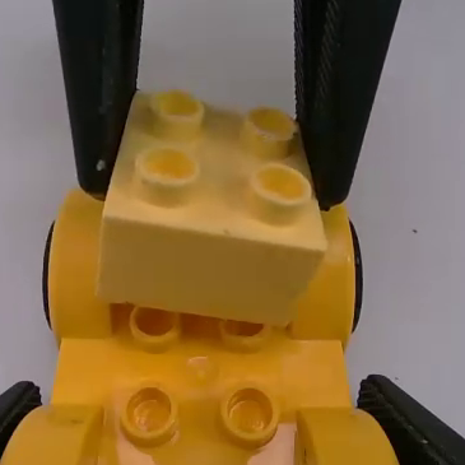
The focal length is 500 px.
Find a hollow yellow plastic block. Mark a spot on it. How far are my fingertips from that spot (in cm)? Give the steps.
Where the fingertips would meet: pixel (199, 407), depth ~ 9.5 cm
Hollow yellow plastic block: pixel (213, 231), depth ~ 7.0 cm
Forward = object depth - fingertip depth = 7.0 - 9.5 = -2.5 cm
Right of the fingertips ~ 0.2 cm
Down from the fingertips ~ -3.4 cm
Total distance = sqrt(forward**2 + right**2 + down**2) = sqrt((-2.5)**2 + 0.2**2 + (-3.4)**2) = 4.2 cm
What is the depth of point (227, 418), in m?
0.08
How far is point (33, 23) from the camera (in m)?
0.19
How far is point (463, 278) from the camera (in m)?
0.12
